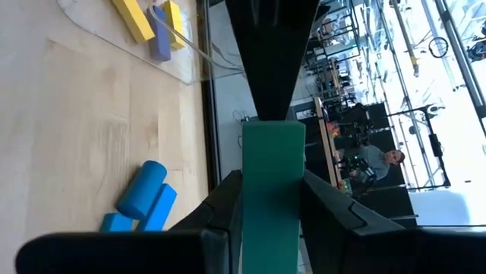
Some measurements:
Which way does the light-blue cylinder at (134, 205) slide in the picture if it's pulled away from the green bar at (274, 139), left or right? Left
When the green bar is pulled away from the light-blue cylinder at (134, 205), which side of the green bar goes last, right or left? Left
If the light-blue block at (117, 223) were slid straight up to the top edge of the photo, would it still be in the left half? Yes
Suppose the light-blue block at (117, 223) and the green bar were aligned directly in front of the lens, one behind the other. Which would be hidden, the green bar or the light-blue block at (117, 223)? The light-blue block
